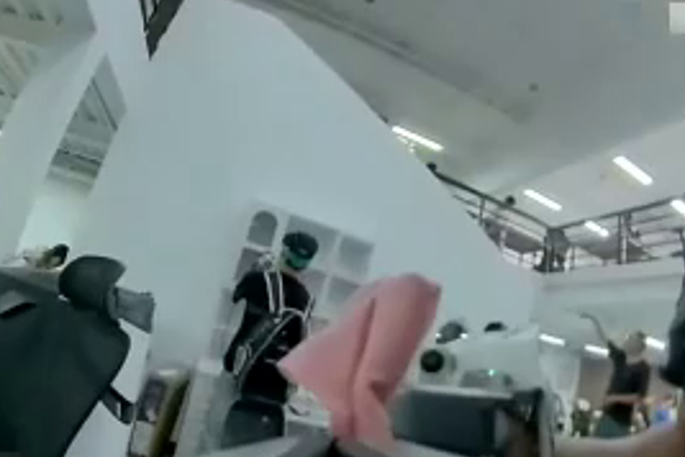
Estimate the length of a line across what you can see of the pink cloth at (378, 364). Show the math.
Actual size: about 5.5 cm
Opposite edges: (326, 410), (434, 316)
Apparent size = sqrt((434 - 326)^2 + (410 - 316)^2) = 143 px
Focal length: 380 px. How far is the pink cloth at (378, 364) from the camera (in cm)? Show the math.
Distance from the camera = focal length * actual size / apparent size = 380 * 5.5 / 143 = 14.6 cm
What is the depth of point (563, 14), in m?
4.14
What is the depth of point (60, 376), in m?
1.01
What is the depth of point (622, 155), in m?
5.85
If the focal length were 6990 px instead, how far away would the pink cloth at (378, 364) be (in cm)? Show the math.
Distance from the camera = focal length * actual size / apparent size = 6990 * 5.5 / 143 = 268.8 cm
